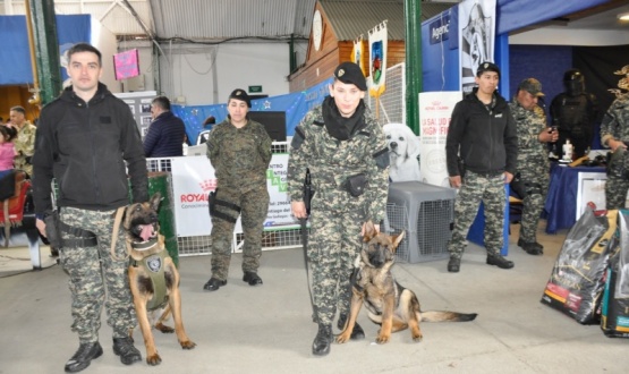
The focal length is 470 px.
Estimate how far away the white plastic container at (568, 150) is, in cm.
657.4
